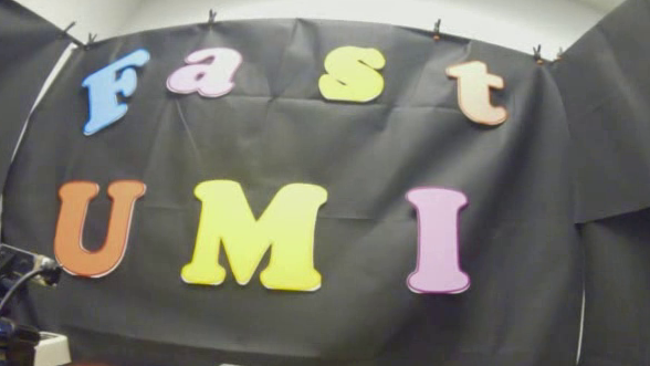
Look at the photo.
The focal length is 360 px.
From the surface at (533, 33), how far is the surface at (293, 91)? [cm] 107.9 cm
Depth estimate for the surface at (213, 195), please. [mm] 909 mm
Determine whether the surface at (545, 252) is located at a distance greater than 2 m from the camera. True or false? False
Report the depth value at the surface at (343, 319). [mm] 766 mm
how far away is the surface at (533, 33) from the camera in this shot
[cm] 123.8 cm
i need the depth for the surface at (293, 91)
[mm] 1052 mm
